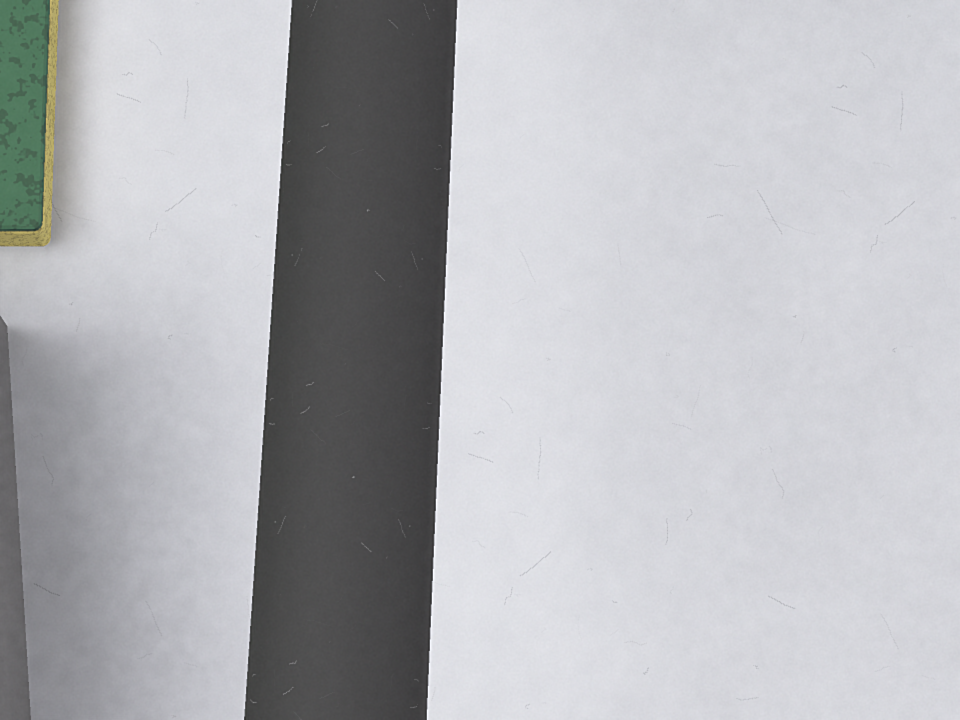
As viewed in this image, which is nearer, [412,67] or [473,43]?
[412,67]

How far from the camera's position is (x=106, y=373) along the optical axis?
1255 millimetres

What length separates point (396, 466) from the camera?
840 millimetres

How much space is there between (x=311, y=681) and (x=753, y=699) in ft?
1.466

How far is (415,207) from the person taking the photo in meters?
0.871

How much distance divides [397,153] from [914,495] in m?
0.428

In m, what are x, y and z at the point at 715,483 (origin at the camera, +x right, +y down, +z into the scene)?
(0.086, 0.045, 1.249)

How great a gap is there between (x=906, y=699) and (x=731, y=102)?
0.756 ft

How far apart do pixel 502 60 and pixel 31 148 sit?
17.9 cm

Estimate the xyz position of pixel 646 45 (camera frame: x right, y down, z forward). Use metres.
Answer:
(0.062, -0.118, 1.279)

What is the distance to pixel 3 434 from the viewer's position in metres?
1.219

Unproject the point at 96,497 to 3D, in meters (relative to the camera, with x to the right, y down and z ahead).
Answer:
(-0.140, 0.050, 1.247)

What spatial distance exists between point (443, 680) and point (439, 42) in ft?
1.288

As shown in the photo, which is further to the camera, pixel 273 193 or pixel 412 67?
pixel 273 193

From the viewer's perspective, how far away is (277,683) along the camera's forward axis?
817 mm

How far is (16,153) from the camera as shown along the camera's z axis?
1237 mm

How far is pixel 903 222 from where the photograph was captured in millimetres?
1268

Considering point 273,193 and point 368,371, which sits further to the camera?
point 273,193

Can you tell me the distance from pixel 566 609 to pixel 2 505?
20.7cm

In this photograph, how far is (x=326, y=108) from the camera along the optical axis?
88.0cm

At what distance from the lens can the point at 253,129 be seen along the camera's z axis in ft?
4.175
